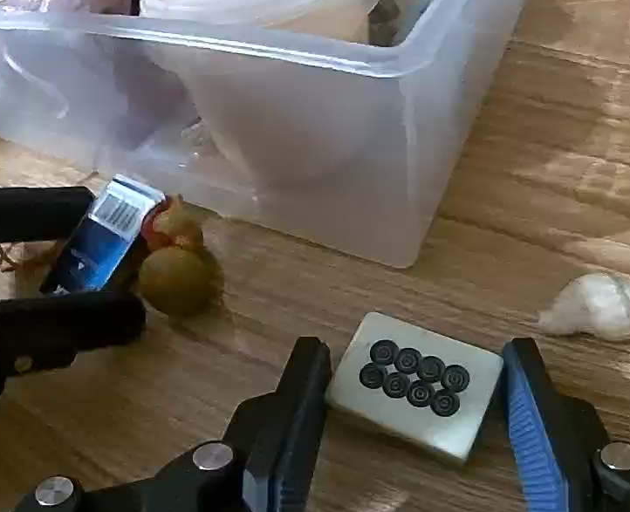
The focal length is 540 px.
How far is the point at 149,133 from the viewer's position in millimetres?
144

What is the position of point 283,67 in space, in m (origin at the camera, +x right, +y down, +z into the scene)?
(-0.006, -0.033, 0.092)

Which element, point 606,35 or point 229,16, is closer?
point 229,16

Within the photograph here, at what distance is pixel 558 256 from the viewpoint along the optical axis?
133mm

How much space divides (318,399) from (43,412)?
0.09m

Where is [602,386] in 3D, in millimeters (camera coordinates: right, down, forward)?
(66, 32, 111)

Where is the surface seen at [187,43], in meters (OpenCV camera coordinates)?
(-0.027, -0.041, 0.099)

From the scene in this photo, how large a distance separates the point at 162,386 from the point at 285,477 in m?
0.07

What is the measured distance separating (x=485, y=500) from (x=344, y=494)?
0.102ft

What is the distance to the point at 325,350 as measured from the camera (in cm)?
11.4

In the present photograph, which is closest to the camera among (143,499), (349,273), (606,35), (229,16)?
(143,499)

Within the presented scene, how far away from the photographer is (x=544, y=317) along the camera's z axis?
12.1cm

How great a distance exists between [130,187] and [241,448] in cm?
10.2

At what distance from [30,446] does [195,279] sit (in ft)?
0.23

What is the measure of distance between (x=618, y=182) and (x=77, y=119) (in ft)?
0.56

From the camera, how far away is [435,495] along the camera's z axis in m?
0.11

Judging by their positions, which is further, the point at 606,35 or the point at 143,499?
the point at 606,35

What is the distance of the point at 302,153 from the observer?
0.385ft

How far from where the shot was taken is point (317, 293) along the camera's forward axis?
14.3cm

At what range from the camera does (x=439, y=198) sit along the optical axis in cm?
14.8

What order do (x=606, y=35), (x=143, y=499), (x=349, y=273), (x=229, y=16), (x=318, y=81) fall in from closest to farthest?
(x=143, y=499) → (x=318, y=81) → (x=229, y=16) → (x=349, y=273) → (x=606, y=35)

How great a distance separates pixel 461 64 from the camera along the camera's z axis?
121 mm

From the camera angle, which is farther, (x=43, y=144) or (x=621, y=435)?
(x=43, y=144)
